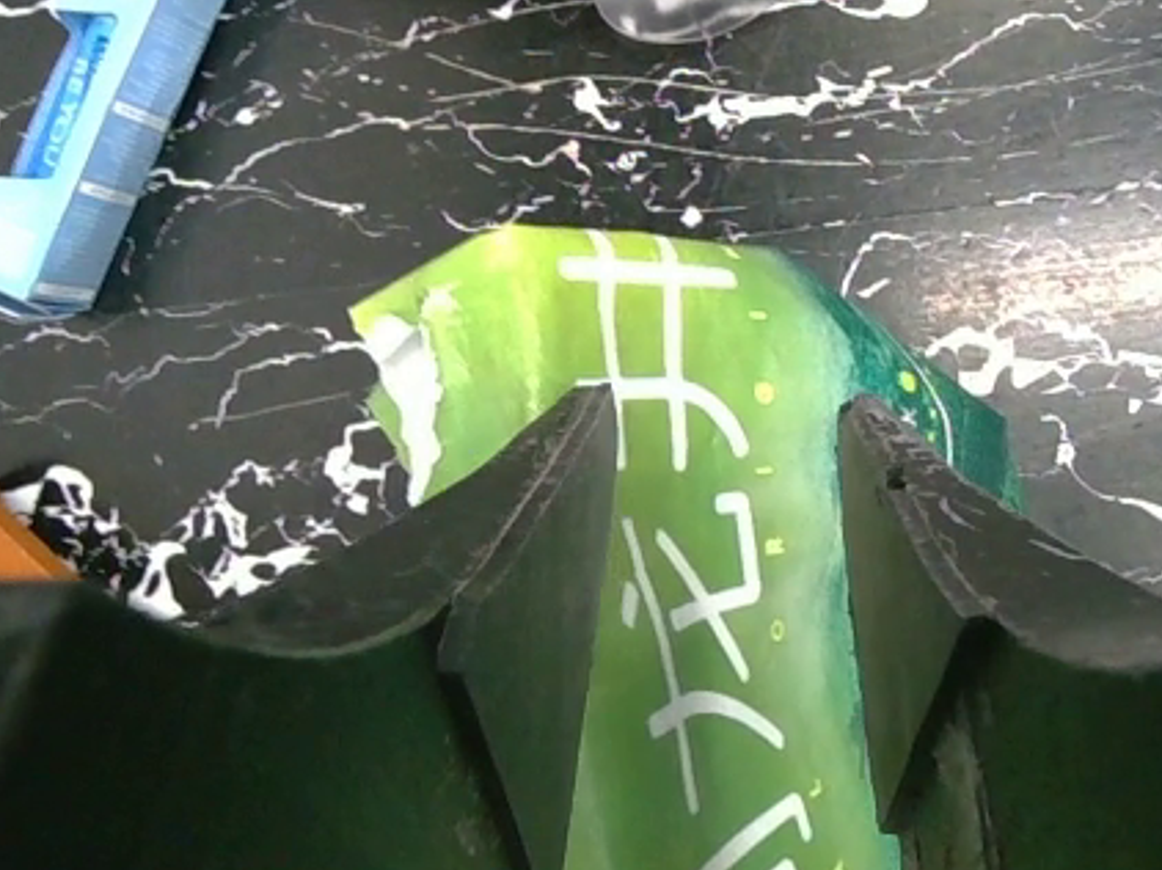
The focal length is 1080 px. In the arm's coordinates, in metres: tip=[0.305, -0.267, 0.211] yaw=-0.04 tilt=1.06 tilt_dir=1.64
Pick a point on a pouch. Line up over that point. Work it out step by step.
Pouch: at (706, 521)
Going straight down, the gripper lands at: (763, 433)
Error right in the picture ≈ -0.007 m
Error up in the picture ≈ -0.015 m
Picture right, in the arm's axes = (cos(yaw), sin(yaw)) = (cos(-0.04), sin(-0.04)) = (0.999, -0.040)
Picture up, in the arm's axes = (-sin(yaw), cos(yaw)) = (0.040, 0.999)
Move = error right × picture right + error up × picture up = -0.007 × (0.999, -0.040) + (-0.015) × (0.040, 0.999) = (-0.008, -0.015) m
Goal = tip + move = (0.305, -0.267) + (-0.008, -0.015) = (0.297, -0.282) m
Length of the move = √((-0.008)² + (-0.015)²) = 0.017 m
Already lined up (within 0.02 m)? 0.017 < 0.02, so yes
